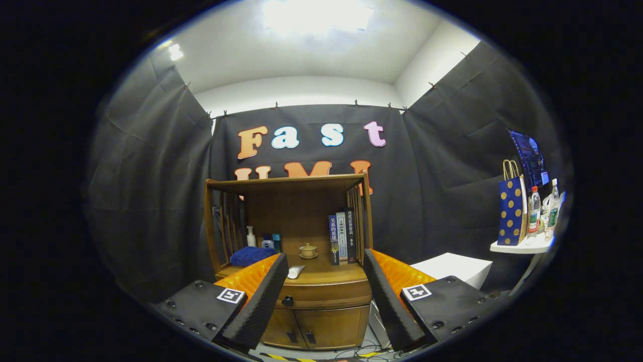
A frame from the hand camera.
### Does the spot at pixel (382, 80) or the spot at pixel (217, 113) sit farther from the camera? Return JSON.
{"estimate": "spot at pixel (382, 80)"}

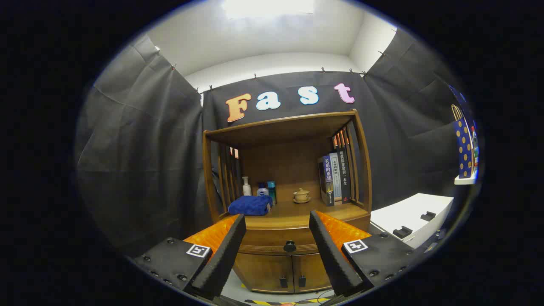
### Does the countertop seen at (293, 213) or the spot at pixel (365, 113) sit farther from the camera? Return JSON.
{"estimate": "spot at pixel (365, 113)"}

